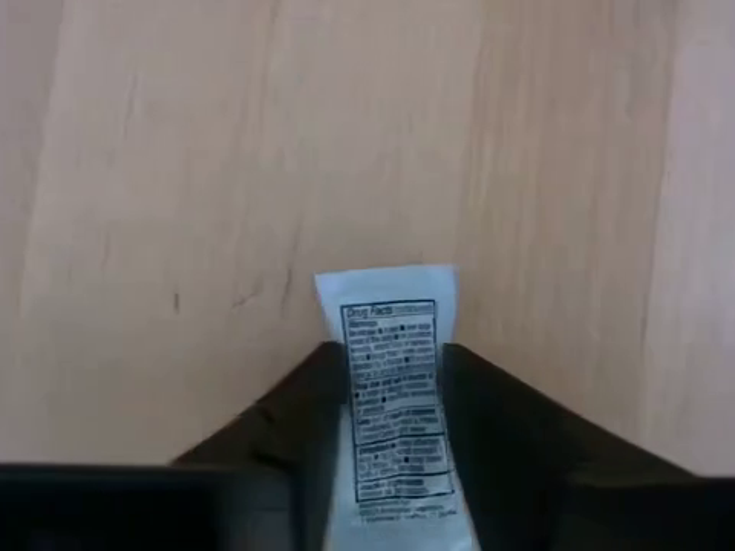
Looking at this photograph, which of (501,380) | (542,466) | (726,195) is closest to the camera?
(542,466)

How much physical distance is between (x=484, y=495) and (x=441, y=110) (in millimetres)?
71

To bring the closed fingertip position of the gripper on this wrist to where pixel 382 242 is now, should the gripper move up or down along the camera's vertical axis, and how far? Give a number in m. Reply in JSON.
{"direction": "up", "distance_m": 0.027}

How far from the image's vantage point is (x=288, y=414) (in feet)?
0.235

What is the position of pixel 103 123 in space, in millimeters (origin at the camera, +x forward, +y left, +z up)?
(90, 50, 29)

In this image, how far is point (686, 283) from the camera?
0.349ft

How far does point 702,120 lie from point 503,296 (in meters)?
0.056

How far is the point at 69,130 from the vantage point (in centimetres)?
8.9

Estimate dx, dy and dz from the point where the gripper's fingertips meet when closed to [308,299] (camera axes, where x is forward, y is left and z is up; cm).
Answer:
(-1.7, 1.3, 1.6)

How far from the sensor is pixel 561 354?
10.3 centimetres

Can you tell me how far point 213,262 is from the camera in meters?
0.093

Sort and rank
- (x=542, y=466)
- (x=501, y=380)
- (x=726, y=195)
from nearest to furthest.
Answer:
(x=542, y=466) → (x=501, y=380) → (x=726, y=195)

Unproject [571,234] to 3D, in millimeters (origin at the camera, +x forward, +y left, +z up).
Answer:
(103, -41, 8)

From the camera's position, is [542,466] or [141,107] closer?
[542,466]

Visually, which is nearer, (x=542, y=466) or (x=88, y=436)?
(x=542, y=466)

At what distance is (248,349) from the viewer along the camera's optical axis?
9.4 cm

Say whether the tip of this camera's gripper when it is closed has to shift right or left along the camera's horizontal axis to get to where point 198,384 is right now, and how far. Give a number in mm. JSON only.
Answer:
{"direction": "left", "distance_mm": 34}

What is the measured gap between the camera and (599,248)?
0.104m

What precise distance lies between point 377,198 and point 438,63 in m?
0.029

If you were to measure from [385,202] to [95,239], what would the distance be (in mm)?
56

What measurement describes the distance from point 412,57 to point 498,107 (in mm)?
20

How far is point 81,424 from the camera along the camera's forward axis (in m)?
0.089

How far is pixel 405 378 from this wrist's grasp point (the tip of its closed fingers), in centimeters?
1.7

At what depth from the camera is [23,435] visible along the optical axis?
0.088 metres

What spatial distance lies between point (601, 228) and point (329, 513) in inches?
3.03

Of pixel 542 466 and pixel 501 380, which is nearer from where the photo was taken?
pixel 542 466

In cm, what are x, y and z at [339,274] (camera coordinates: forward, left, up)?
(9.4, 0.6, 0.0)
